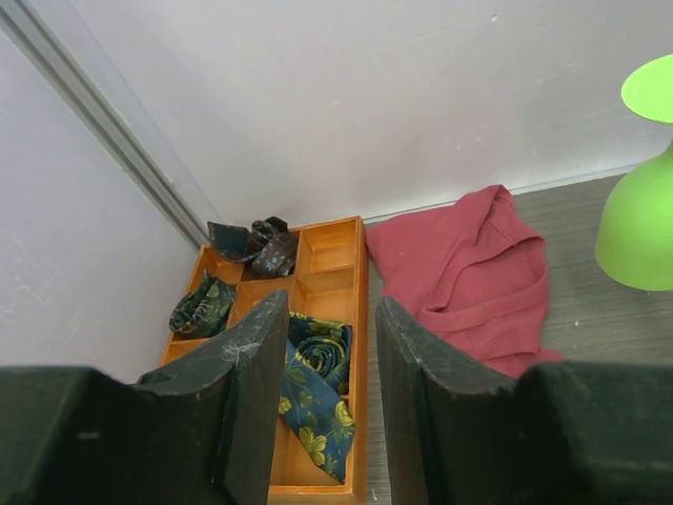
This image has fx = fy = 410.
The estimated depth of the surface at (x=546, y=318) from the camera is 0.446 meters.
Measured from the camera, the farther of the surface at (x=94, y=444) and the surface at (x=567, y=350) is the surface at (x=567, y=350).
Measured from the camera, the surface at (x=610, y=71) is 0.468 meters away.
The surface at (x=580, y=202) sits 0.530 meters from the camera.
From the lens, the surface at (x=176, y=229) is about 0.653 meters away.
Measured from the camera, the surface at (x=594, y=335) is 0.419 meters away.
